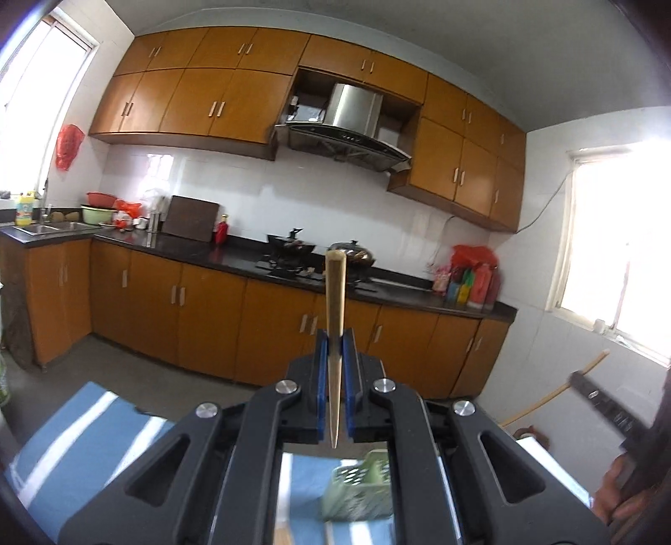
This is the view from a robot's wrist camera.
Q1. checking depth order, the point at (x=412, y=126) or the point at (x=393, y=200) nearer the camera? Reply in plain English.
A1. The nearer one is the point at (x=412, y=126).

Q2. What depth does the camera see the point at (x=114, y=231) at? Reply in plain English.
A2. Somewhere near 4 ft.

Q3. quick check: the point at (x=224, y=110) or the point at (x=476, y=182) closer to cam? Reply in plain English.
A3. The point at (x=224, y=110), I think.

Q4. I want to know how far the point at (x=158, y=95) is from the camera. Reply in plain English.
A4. Looks like 4 ft.

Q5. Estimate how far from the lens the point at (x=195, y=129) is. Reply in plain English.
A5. The camera is 4 ft from the point at (x=195, y=129).

